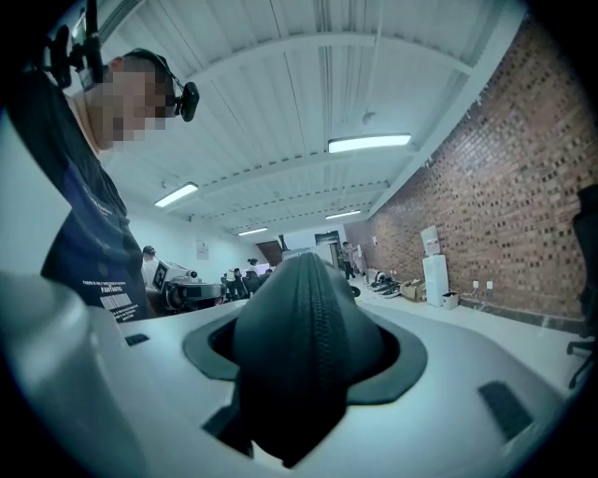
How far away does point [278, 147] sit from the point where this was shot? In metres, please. 2.0 meters
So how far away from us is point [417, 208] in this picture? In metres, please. 2.4 meters
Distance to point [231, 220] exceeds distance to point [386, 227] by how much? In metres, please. 0.7 meters
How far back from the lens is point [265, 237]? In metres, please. 5.9 meters
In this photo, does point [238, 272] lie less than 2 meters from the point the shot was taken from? no
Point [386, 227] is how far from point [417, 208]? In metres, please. 1.6 meters
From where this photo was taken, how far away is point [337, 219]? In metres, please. 5.5 meters
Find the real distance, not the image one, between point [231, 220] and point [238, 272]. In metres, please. 2.1 meters
